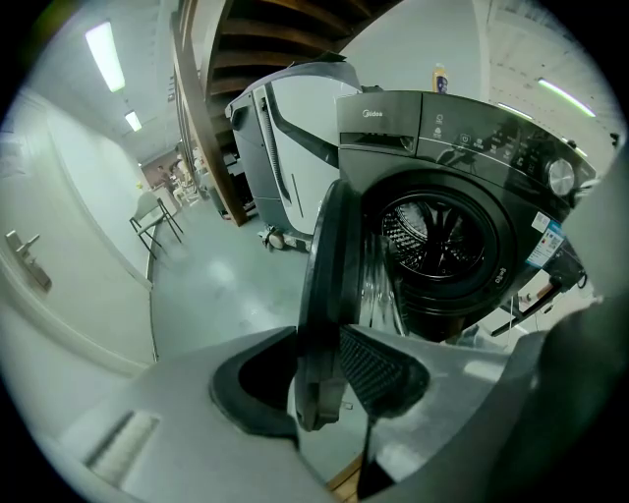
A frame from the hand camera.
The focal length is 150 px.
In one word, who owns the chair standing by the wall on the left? Unknown
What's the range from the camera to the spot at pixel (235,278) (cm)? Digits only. 98.7
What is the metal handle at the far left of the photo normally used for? Opening and closing a door
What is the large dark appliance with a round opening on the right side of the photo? It is a front-loading washing machine.
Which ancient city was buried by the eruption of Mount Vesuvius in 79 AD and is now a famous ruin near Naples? Pompeii
